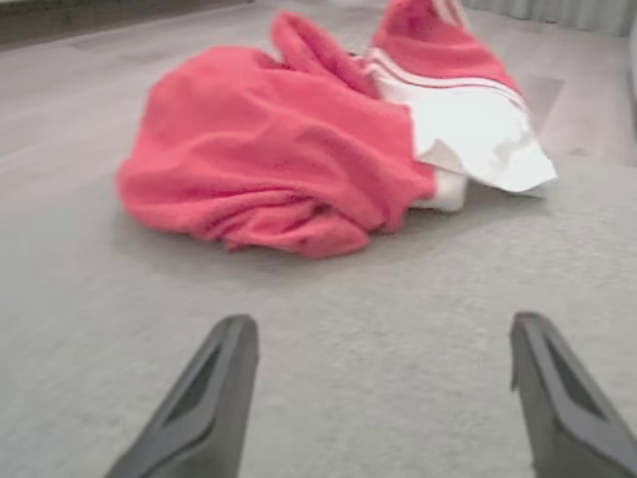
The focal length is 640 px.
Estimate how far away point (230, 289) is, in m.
0.284
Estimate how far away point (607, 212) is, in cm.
37.8
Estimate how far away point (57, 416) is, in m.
0.222
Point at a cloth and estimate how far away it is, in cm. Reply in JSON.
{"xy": [270, 163], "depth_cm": 29.8}
